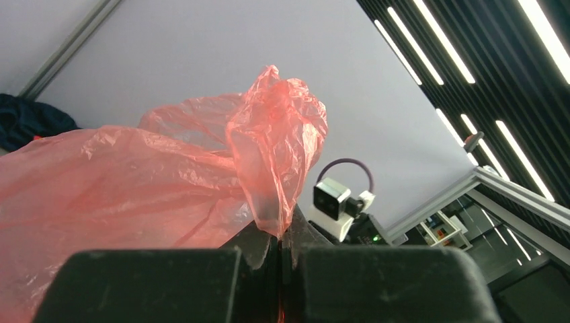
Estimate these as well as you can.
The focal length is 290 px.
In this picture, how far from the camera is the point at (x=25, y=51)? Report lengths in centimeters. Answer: About 73.1 cm from the camera.
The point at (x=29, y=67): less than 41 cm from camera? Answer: No
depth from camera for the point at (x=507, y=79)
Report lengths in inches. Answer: 99.7 in, roughly.
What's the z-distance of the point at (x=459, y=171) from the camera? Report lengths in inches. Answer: It's 33.5 in away.
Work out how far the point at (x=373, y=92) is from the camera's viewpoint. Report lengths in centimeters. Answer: The camera is 81.0 cm from the point at (x=373, y=92).
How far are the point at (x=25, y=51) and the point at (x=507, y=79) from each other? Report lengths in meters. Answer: Somewhere around 3.220 m.
